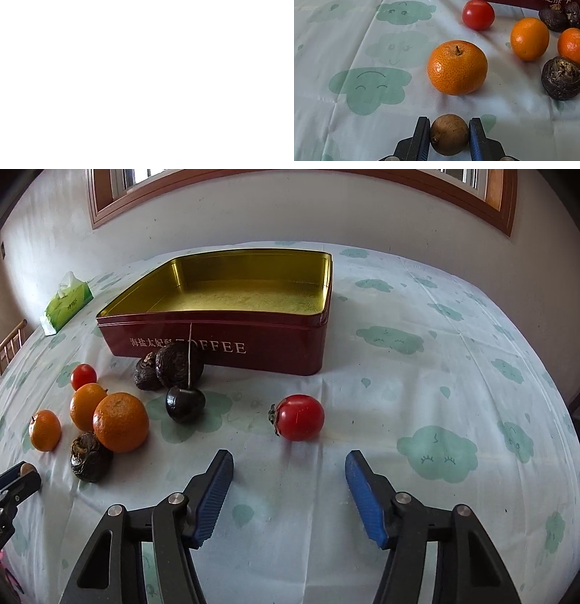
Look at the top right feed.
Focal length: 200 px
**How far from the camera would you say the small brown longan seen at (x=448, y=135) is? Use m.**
approx. 0.109 metres

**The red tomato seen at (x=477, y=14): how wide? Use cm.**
approx. 3.1 centimetres

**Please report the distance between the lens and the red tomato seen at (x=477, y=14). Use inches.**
approx. 7.0 inches

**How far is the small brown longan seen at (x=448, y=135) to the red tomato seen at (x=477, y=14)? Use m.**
approx. 0.114 metres

